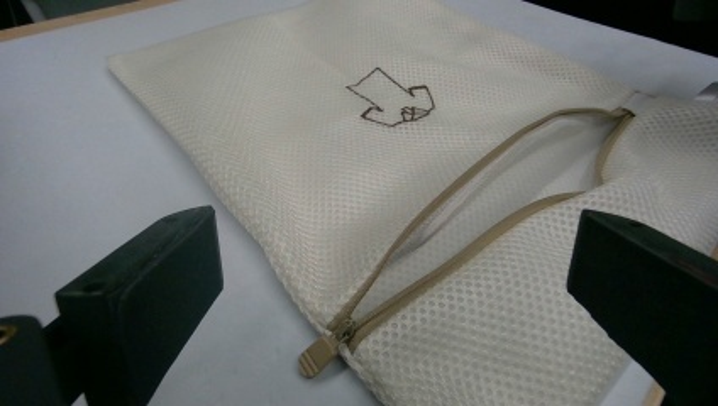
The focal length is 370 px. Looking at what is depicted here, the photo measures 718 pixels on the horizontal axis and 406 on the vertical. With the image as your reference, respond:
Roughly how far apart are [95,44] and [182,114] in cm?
16.0

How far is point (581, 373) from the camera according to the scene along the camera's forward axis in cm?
14.8

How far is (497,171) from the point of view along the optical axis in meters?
0.216

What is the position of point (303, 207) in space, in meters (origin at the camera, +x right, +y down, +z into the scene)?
(-0.030, 0.002, 0.202)

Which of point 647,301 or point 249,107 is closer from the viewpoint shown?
point 647,301

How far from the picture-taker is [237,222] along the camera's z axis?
194 millimetres

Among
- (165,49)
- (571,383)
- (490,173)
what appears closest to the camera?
(571,383)

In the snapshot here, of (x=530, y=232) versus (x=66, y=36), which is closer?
(x=530, y=232)

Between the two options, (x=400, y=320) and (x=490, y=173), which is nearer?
(x=400, y=320)

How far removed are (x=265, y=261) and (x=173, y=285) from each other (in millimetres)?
108

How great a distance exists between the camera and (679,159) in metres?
0.223

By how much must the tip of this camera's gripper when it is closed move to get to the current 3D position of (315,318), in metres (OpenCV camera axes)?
(-0.028, 0.041, 0.039)

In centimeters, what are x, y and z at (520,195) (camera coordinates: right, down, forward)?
(9.2, -0.5, 20.9)

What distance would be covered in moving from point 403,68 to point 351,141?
0.100 metres

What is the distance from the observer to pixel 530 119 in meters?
0.261

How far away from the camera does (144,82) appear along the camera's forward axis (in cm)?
27.6

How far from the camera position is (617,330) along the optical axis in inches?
3.11

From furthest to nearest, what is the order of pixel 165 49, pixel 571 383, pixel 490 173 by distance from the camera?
1. pixel 165 49
2. pixel 490 173
3. pixel 571 383

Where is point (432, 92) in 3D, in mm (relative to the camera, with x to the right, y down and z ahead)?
(56, -84, 278)

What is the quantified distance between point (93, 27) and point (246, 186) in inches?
11.43

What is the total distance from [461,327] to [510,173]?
0.345 feet

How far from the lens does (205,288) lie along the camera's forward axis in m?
0.084

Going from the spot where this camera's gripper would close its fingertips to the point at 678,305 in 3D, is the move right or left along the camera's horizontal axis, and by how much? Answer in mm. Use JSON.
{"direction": "right", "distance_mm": 48}

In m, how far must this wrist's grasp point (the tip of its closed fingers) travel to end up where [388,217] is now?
0.082

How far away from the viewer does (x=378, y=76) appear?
0.290m

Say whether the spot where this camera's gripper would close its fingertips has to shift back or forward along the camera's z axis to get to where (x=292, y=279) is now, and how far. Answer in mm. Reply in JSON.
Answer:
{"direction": "forward", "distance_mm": 47}

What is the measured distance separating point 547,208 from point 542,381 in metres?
0.082
